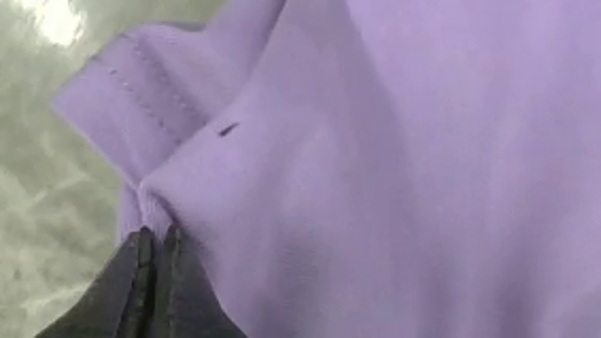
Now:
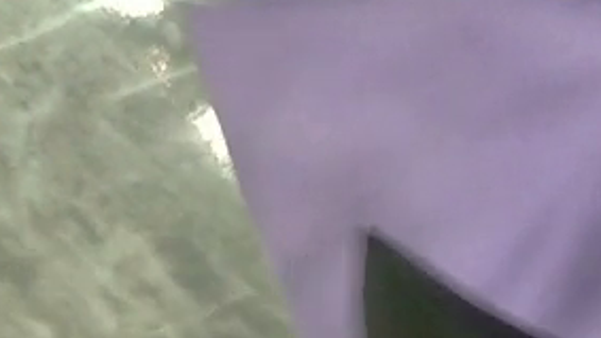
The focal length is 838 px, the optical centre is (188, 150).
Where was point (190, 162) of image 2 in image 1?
[20, 23]
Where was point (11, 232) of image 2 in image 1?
out of view
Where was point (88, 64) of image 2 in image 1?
out of view
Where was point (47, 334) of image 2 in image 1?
out of view
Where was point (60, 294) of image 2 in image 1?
out of view
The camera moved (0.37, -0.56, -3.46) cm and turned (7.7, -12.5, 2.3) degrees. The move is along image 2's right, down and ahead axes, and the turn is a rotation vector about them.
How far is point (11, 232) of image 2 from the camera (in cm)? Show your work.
Same point in image 1: out of view, so can't triangulate
Depth by eye: about 29.1 cm
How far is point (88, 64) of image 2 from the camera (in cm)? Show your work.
Same point in image 1: out of view, so can't triangulate
Depth by eye: about 27.4 cm
